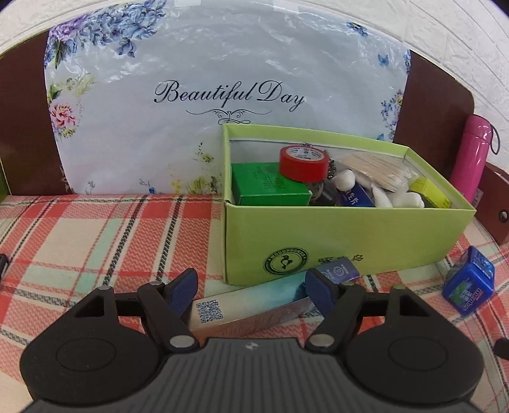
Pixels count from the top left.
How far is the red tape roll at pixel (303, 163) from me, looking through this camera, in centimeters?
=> About 20 centimeters
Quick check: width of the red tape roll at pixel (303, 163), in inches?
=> About 2 inches
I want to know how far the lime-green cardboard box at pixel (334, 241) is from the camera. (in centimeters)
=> About 17 centimeters
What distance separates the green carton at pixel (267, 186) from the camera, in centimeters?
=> About 20 centimeters
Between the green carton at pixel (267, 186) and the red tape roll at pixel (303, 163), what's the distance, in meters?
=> About 0.04 meters
